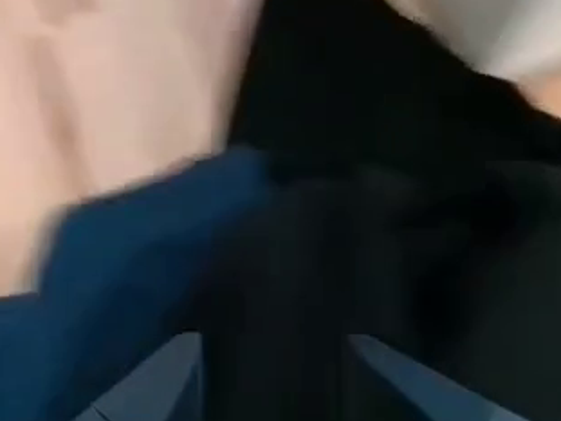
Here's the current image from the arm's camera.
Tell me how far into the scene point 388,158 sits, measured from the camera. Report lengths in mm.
Around 277 mm.

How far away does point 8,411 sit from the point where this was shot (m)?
Depth: 0.232 m.

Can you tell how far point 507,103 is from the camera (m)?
Roughly 0.279 m.

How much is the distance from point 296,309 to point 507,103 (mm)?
It's about 140 mm.

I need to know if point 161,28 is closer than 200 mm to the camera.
nope

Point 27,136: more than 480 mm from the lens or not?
nope

